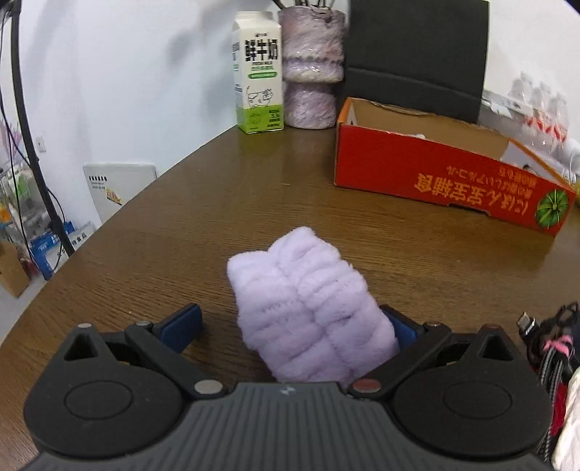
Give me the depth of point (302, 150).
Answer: The camera is 0.380 metres from point (302, 150).
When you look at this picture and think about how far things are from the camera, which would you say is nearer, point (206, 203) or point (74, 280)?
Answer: Point (74, 280).
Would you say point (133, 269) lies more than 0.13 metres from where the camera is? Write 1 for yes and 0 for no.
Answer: 1
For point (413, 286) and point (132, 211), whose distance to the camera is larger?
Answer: Looks like point (132, 211).
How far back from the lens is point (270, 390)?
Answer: About 0.058 metres.
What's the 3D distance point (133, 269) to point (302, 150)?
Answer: Close to 0.286 metres.
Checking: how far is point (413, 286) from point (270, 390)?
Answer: roughly 0.149 metres
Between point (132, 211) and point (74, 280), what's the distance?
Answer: Straight line: 0.104 metres.
